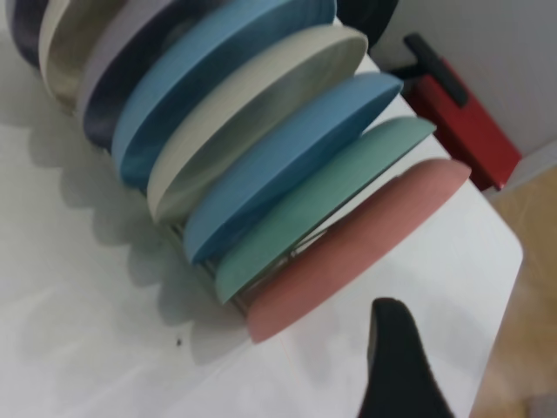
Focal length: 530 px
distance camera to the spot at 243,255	321 mm
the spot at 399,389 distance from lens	88 mm
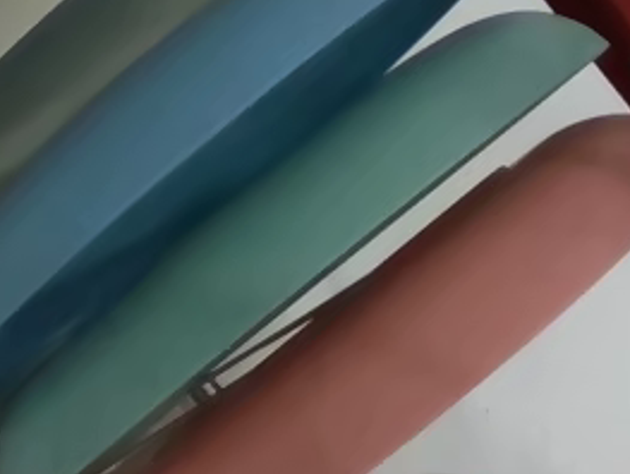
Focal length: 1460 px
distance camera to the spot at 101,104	296 mm
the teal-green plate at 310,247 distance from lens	287 mm
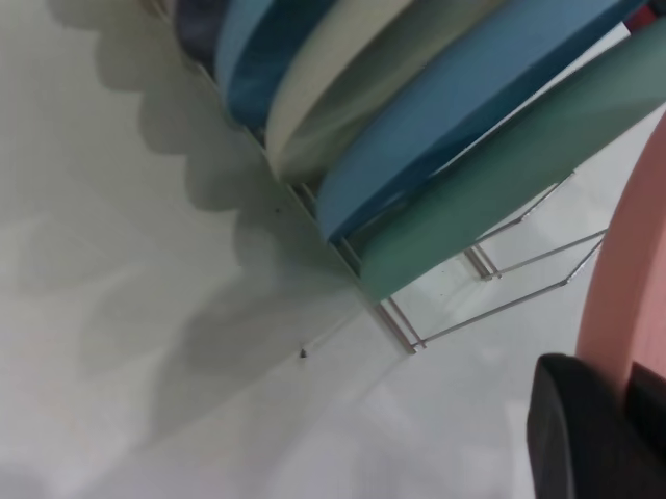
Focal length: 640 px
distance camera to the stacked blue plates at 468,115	204 mm
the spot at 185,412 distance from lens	277 mm
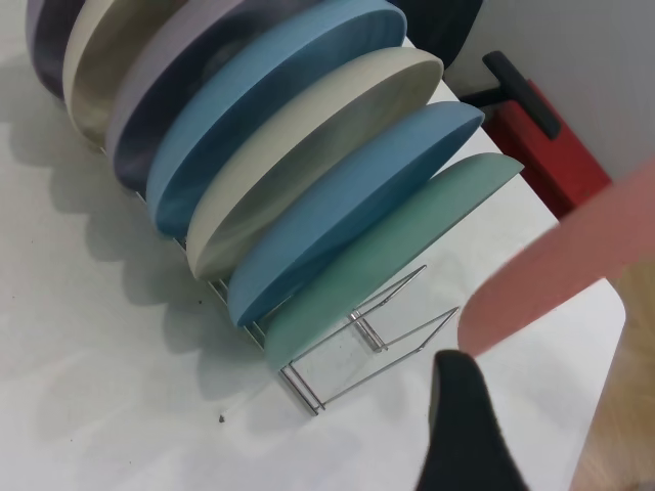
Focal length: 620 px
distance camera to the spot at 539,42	1670 mm
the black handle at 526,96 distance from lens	1459 mm
